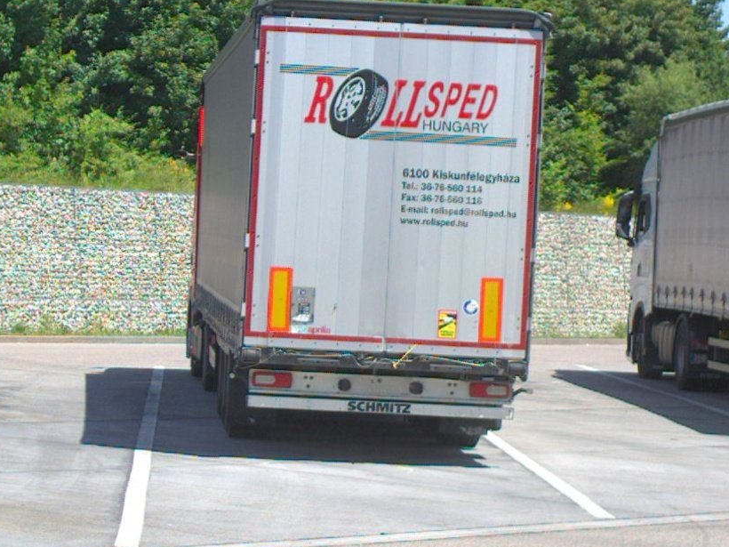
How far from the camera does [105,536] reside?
19443 mm

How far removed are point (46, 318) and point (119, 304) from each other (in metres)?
2.34

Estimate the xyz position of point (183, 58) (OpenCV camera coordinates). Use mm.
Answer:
(-3537, -4169, 59498)

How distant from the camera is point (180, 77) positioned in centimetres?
5961

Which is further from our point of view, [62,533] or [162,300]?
[162,300]

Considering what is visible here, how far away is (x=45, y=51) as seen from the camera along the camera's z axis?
5763cm

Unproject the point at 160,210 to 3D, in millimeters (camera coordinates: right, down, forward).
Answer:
(-3726, -1150, 55621)

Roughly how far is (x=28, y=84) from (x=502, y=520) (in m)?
36.0

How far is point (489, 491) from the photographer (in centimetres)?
2442

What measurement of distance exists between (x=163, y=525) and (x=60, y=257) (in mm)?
33510

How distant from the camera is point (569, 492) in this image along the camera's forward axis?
81.0ft

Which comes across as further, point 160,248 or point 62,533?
point 160,248

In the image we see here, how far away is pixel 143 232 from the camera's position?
2177 inches

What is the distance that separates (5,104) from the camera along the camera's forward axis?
5680 cm

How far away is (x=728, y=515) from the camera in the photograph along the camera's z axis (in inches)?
921

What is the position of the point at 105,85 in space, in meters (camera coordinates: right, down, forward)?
(-4.98, -3.58, 58.42)

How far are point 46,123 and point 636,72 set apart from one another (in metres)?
19.8

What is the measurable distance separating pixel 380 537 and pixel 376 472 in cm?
546

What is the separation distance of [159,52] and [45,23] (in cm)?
302

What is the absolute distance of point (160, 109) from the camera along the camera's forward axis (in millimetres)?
59667
